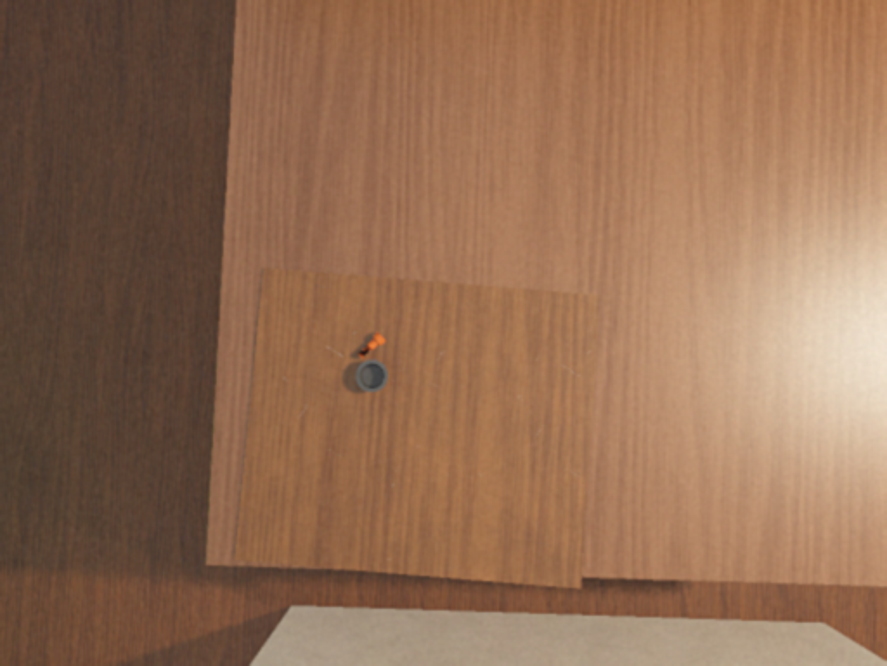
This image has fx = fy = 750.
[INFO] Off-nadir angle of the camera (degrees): 4 deg
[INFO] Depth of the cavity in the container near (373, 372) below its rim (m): 0.015 metres
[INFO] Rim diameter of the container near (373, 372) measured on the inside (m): 0.031 metres
